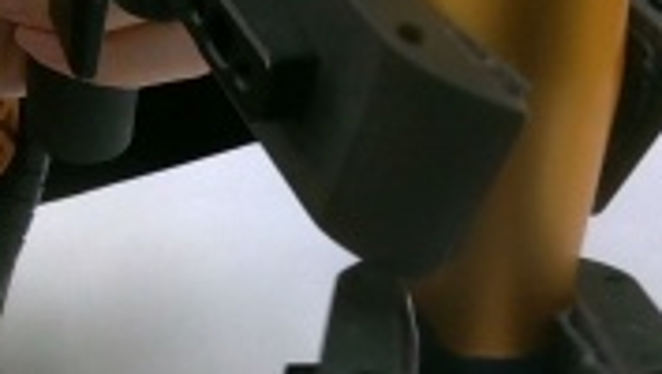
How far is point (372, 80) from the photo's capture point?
7.2 cm

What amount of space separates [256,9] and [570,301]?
45 mm

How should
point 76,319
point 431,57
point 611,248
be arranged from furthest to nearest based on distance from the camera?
point 76,319 > point 611,248 > point 431,57

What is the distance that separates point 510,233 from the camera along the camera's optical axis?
80mm

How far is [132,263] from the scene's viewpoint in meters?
0.399

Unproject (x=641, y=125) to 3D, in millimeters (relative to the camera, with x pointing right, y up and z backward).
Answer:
(30, 6, -77)

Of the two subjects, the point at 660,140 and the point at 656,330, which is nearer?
the point at 656,330

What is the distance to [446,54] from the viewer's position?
73mm

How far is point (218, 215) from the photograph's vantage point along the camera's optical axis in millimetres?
421

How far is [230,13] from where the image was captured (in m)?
0.083

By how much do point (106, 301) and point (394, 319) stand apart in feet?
1.016

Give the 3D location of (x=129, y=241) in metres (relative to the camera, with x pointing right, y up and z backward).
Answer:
(-0.101, -0.028, -0.422)

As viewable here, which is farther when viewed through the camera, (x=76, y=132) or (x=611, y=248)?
(x=611, y=248)

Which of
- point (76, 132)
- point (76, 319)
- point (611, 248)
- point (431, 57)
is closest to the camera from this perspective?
point (431, 57)

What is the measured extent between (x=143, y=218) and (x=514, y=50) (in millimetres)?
387

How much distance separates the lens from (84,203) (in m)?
0.481

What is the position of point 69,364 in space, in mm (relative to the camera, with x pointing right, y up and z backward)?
(-105, -73, -335)

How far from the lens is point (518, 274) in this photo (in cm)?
8.2

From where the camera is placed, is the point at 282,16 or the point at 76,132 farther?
the point at 76,132

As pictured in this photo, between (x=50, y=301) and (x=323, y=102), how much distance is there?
1.116 ft

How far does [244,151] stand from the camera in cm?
48.5

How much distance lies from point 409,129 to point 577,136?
0.017m
